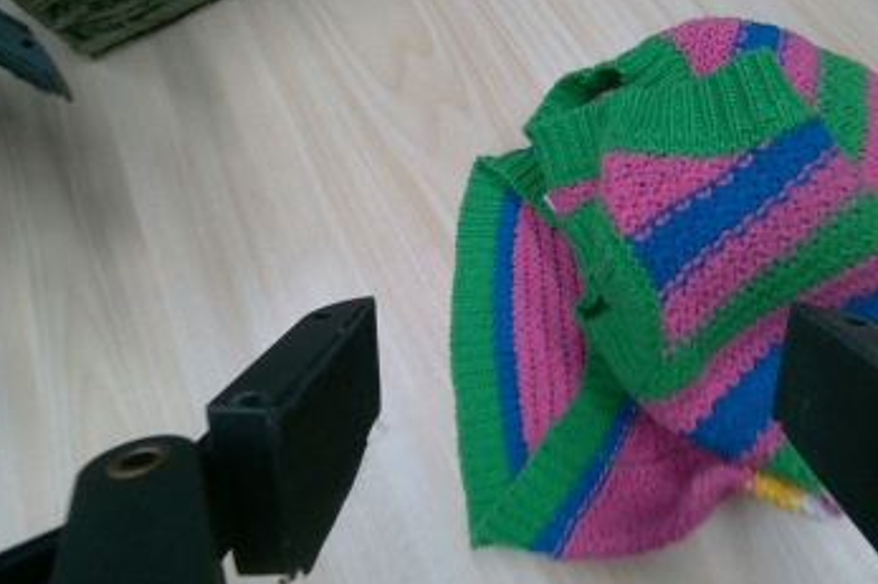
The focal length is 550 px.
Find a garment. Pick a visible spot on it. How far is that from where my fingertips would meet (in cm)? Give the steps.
Where the fingertips would meet: pixel (566, 320), depth ≈ 11.2 cm
Garment: pixel (697, 261), depth ≈ 13.8 cm
Ahead = object depth - fingertip depth = 13.8 - 11.2 = 2.6 cm
Right of the fingertips ≈ 3.5 cm
Down from the fingertips ≈ -1.3 cm
Straight-line distance = sqrt(ahead^2 + right^2 + down^2) = sqrt(2.6^2 + 3.5^2 + (-1.3)^2) = 4.5 cm
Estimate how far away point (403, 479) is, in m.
0.19
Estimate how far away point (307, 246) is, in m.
0.23
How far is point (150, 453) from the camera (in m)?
0.06
